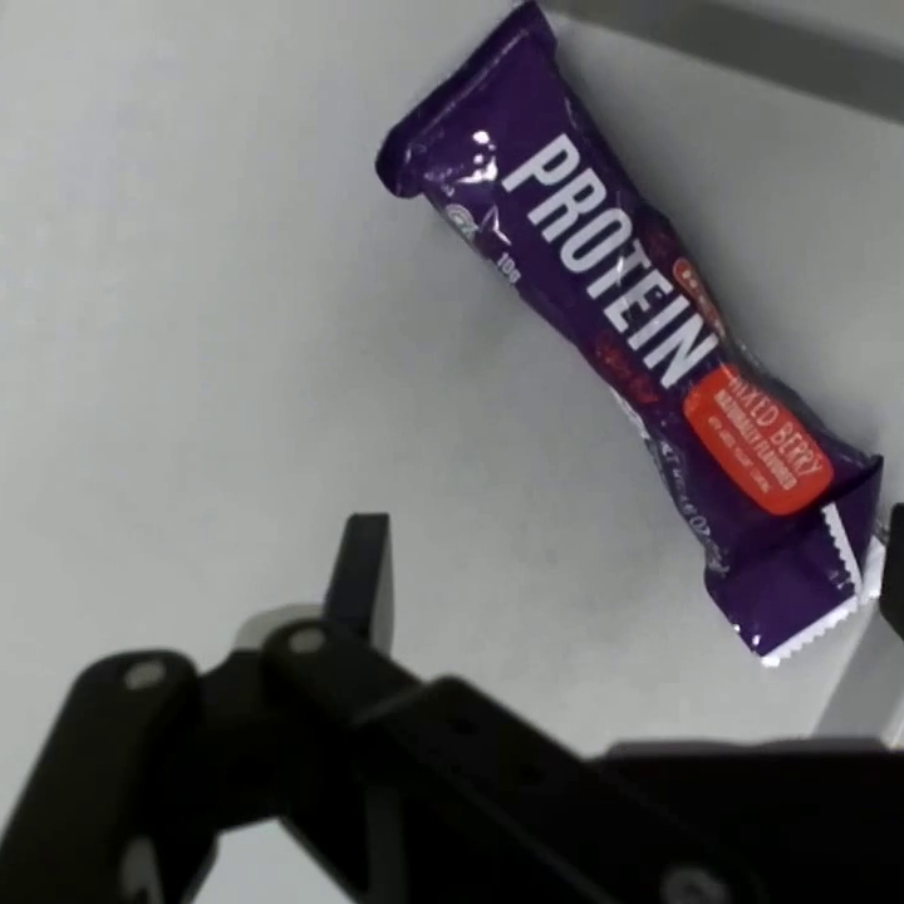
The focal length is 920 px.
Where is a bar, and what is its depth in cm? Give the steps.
Location: (627, 334)
Edges: (447, 78), (845, 613)
Apparent size = sqrt((845 - 447)^2 + (613 - 78)^2) = 667 px
True size ≈ 14.7 cm
Distance = focal length * true size / apparent size = 920 * 14.7 / 667 = 20.3 cm
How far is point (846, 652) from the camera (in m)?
0.226
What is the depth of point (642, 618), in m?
0.234
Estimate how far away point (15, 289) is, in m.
0.247
